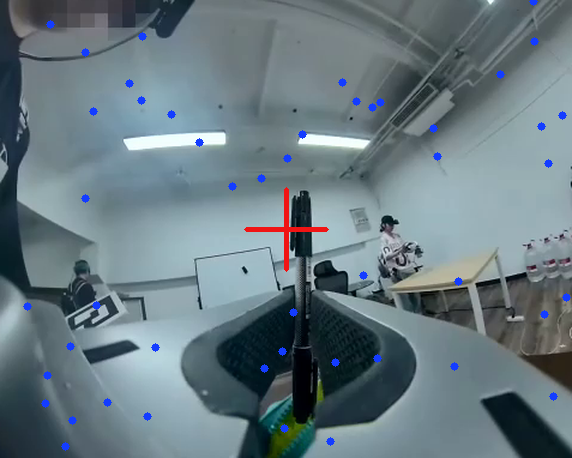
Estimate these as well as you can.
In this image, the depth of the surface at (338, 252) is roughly 3.67 m.
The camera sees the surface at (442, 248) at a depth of 2.75 m.
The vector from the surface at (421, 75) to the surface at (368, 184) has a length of 2.87 m.
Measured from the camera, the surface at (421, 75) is 1.75 m away.
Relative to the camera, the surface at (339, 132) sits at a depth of 3.08 m.
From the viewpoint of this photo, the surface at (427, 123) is 2.18 m away.
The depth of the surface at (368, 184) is 4.35 m.
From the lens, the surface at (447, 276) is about 1.36 m away.
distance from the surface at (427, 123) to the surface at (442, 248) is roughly 2.34 m
